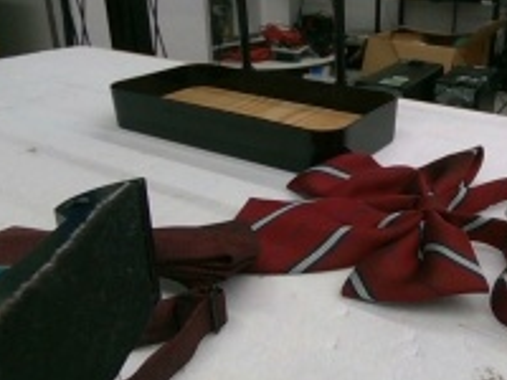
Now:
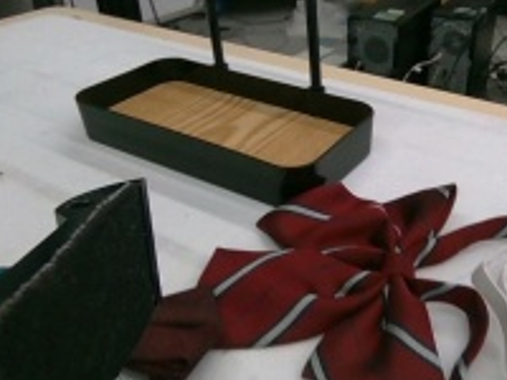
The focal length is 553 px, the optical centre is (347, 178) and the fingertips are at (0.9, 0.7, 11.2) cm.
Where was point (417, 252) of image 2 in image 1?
[449, 198]
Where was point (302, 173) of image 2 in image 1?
[333, 143]
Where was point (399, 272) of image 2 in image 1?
[434, 208]
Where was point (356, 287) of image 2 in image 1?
[392, 222]
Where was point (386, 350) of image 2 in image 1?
[427, 264]
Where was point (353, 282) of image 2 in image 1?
[389, 219]
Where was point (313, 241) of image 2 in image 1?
[346, 192]
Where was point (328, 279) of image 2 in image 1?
[363, 219]
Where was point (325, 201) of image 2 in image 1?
[355, 166]
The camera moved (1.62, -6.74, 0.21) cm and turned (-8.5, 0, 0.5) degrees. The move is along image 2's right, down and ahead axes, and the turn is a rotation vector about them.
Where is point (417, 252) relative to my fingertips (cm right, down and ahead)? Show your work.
Same point in image 1: (449, 198)
Lens distortion: small
Without the rotation = (449, 198) rotated by (8.5, 0, -0.5) degrees = (449, 115)
Disparity in y = 115 - 252 = -137 px
Pixels from centre = 115 - 178 = -63 px
Depth = (focal length * move down - pixels from centre * move ahead) / disparity = (553 * (-6.74) - (-63) * 0.21) / (-137) = (-3727.22 - (-13.23)) / (-137) = -3713.99 / (-137) = 27.1 cm
Right of the camera = (x - centre x) * depth / focal length = (417 - 347) * 27.1 / 553 = 3.4 cm
Down from the camera = (y - centre y) * depth / focal length = (252 - 178) * 27.1 / 553 = 3.6 cm
Offset = (right, down, depth) - fingertips = (3.4, 3.6, 27.1) - (0.9, 0.7, 11.2) = (2.5, 2.9, 15.9) cm
Between the fingers? no
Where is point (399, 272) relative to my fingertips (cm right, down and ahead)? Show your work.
Same point in image 1: (434, 208)
Lens distortion: small
Without the rotation = (434, 208) rotated by (8.5, 0, -0.5) degrees = (434, 125)
Disparity in y = 125 - 272 = -147 px
Pixels from centre = 125 - 178 = -53 px
Depth = (focal length * move down - pixels from centre * move ahead) / disparity = (553 * (-6.74) - (-53) * 0.21) / (-147) = (-3727.22 - (-11.13)) / (-147) = -3716.09 / (-147) = 25.3 cm
Right of the camera = (x - centre x) * depth / focal length = (399 - 347) * 25.3 / 553 = 2.4 cm
Down from the camera = (y - centre y) * depth / focal length = (272 - 178) * 25.3 / 553 = 4.3 cm
Offset = (right, down, depth) - fingertips = (2.4, 4.3, 25.3) - (0.9, 0.7, 11.2) = (1.5, 3.6, 14.1) cm
Between the fingers? no
